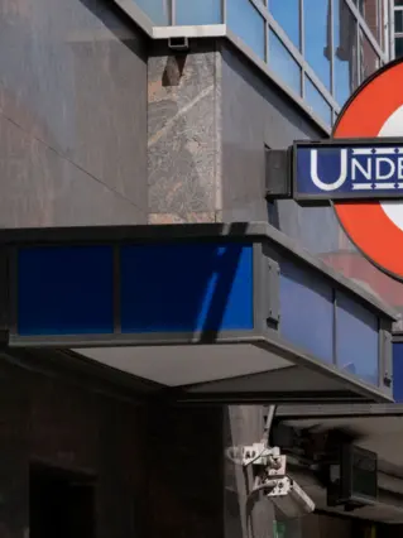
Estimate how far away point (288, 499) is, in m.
13.539
